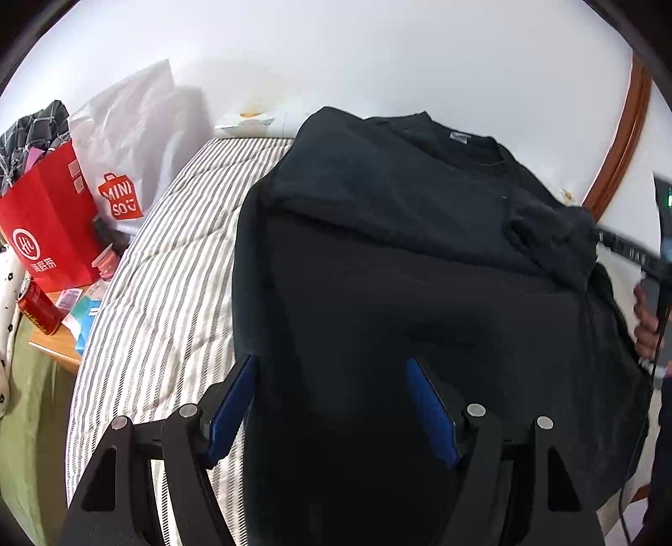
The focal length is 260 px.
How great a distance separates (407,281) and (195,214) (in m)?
0.21

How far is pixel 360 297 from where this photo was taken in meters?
0.18

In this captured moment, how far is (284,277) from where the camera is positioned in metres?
0.18

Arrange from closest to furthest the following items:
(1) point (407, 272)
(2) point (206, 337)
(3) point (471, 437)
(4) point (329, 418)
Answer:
(3) point (471, 437)
(4) point (329, 418)
(2) point (206, 337)
(1) point (407, 272)

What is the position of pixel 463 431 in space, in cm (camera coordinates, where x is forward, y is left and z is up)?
(6.6, -4.2, -4.5)

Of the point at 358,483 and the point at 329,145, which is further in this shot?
the point at 329,145

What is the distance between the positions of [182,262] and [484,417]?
0.23 m

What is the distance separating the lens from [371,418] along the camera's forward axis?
13.0 centimetres

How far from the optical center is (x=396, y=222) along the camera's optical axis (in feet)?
0.71

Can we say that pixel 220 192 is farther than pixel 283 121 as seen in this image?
No

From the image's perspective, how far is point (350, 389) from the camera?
13.9 cm

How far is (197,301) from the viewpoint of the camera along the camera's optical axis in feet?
0.57

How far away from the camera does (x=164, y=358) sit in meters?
0.14

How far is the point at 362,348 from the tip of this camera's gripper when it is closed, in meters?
0.03

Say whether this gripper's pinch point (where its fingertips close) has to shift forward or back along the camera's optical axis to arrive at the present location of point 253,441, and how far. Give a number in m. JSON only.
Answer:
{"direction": "back", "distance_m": 0.019}

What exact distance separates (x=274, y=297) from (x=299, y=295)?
0.055 ft

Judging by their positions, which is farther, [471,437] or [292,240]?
[292,240]

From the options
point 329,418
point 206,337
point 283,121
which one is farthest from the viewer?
point 283,121

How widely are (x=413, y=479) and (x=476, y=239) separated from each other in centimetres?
23.0

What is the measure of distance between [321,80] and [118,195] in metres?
0.39

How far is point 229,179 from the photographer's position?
274 millimetres

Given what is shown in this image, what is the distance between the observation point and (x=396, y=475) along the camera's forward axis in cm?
11.1

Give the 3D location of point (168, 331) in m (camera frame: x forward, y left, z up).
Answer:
(0.158, 0.117, -0.029)

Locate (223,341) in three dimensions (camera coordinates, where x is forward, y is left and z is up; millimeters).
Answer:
(161, 73, -34)

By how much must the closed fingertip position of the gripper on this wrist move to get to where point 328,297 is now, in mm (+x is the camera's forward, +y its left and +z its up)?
(43, 2, 30)

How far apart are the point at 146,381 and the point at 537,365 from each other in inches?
11.75

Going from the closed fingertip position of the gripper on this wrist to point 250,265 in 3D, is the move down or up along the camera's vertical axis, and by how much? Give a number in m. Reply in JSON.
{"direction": "up", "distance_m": 0.052}
